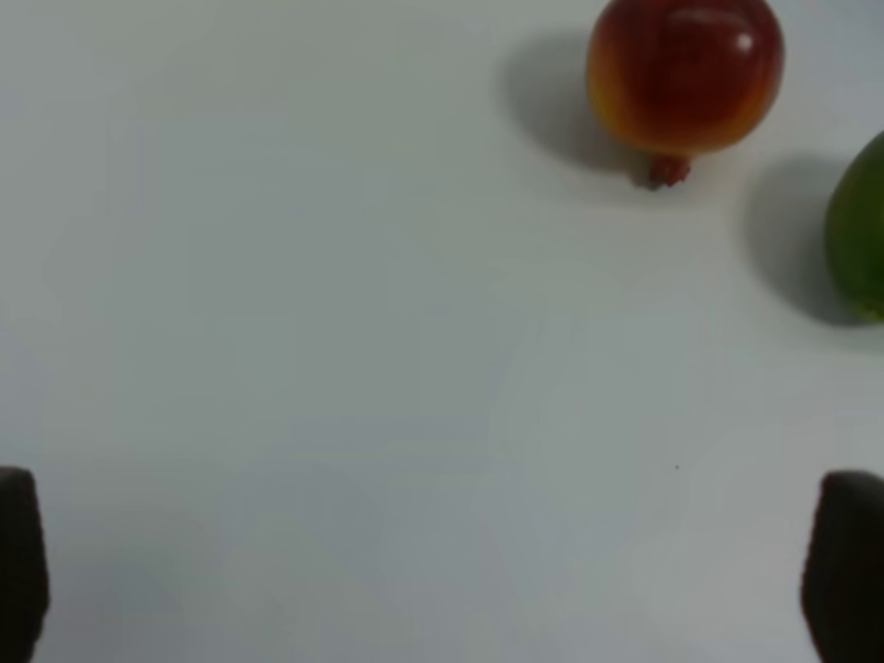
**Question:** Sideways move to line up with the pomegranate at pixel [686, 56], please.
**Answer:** 11.2 centimetres right.

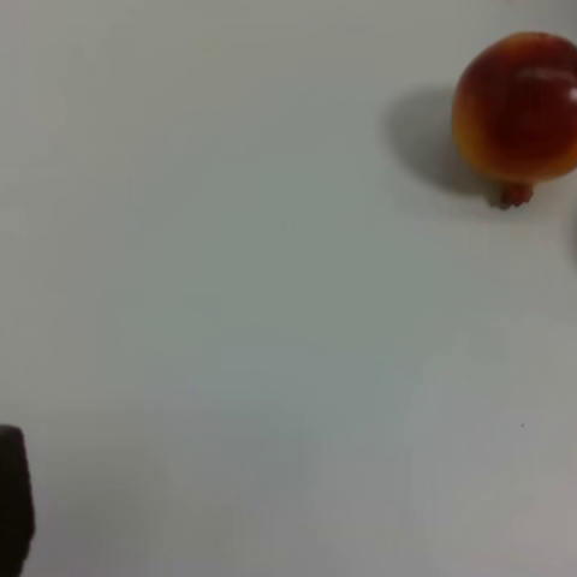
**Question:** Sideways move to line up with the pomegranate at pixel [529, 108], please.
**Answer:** 11.2 centimetres right.

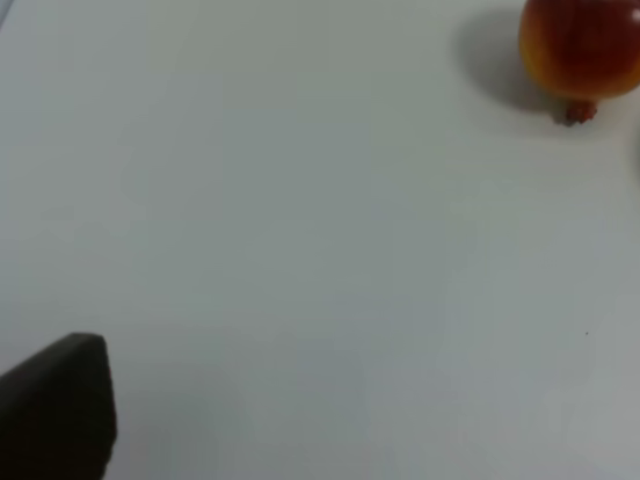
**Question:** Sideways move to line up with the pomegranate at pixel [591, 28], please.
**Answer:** 11.1 centimetres right.

